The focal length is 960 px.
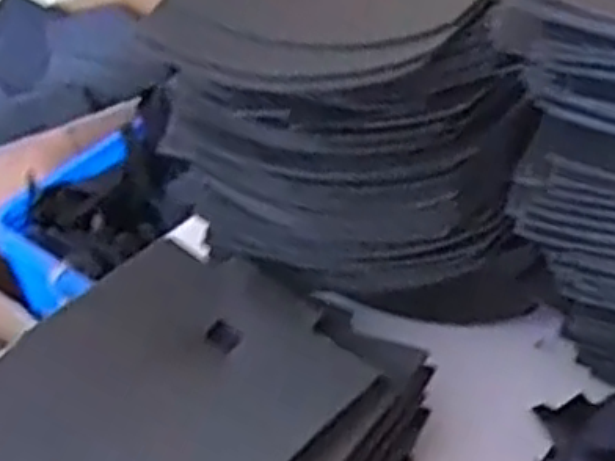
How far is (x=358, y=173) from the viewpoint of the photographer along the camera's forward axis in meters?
0.65

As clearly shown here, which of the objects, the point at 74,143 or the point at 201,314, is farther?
the point at 74,143

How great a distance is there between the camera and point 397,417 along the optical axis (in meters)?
0.57

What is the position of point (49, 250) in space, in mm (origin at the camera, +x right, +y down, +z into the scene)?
(-286, 21, 1115)

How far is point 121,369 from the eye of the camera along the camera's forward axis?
65.5 centimetres

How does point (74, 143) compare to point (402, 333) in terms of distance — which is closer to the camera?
point (402, 333)

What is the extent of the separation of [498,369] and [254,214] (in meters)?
0.20

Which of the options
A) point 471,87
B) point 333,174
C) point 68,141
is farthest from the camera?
point 68,141

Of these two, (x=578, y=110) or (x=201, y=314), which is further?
(x=201, y=314)

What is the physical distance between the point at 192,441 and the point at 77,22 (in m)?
1.10

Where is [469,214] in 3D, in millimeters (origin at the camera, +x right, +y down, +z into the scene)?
(106, -11, 623)

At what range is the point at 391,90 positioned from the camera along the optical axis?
603mm

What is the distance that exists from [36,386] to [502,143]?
0.34m

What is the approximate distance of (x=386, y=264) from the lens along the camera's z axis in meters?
0.66

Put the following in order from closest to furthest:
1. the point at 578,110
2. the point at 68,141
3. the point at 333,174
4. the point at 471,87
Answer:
the point at 578,110 → the point at 471,87 → the point at 333,174 → the point at 68,141

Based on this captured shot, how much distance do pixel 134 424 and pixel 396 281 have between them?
195 millimetres

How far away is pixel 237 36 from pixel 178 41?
39 mm

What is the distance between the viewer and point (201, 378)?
2.153 ft

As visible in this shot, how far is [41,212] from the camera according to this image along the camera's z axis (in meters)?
1.14

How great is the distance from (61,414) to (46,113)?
1030 mm

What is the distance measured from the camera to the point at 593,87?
49.6cm

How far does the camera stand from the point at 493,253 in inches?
25.27

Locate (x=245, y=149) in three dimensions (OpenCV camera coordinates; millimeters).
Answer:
(-42, -55, 664)
